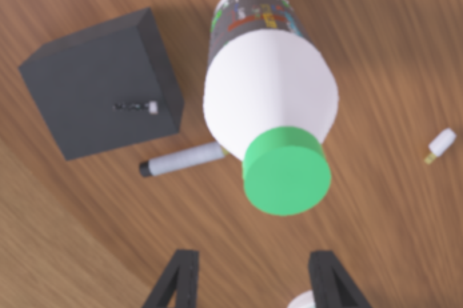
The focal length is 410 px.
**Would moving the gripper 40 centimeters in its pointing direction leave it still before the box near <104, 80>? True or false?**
false

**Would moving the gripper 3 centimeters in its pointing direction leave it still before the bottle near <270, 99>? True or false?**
true

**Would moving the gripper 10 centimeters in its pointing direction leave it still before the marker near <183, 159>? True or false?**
true

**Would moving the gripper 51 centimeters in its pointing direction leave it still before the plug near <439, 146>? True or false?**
false

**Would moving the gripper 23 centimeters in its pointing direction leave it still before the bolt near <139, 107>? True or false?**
false

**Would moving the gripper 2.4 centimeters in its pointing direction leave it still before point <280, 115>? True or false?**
true

